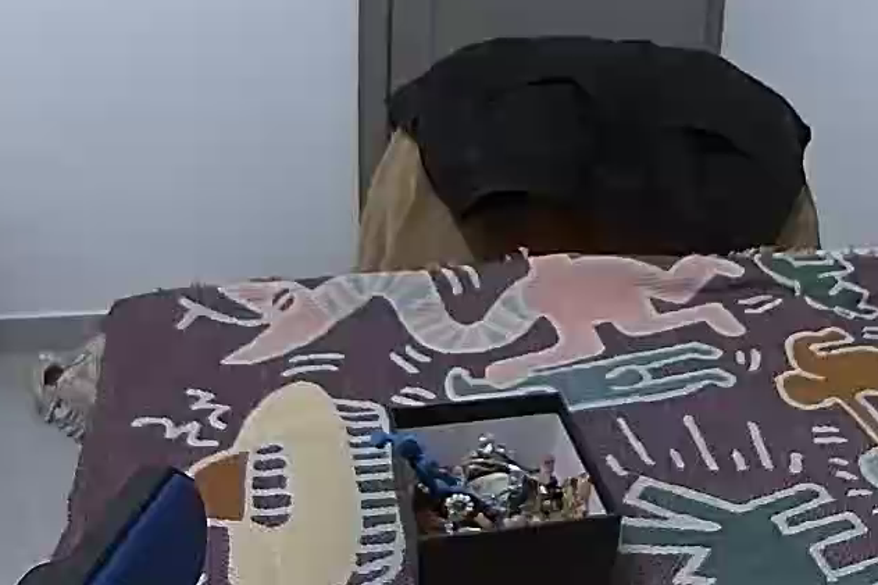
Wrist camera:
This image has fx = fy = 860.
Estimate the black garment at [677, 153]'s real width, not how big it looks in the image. ~0.225 m
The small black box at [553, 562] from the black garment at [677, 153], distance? ~0.623 m
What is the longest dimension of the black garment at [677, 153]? ~0.480 m
